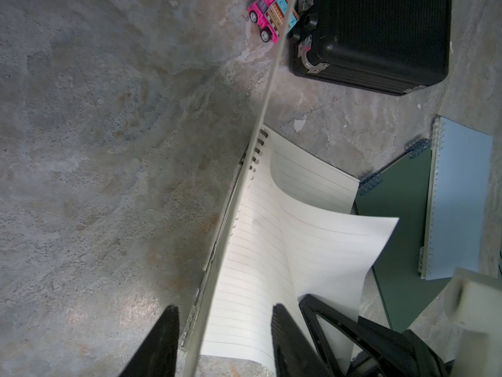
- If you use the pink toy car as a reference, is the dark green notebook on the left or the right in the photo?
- Right
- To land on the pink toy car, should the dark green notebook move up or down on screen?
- Up
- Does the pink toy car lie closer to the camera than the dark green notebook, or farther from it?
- Closer
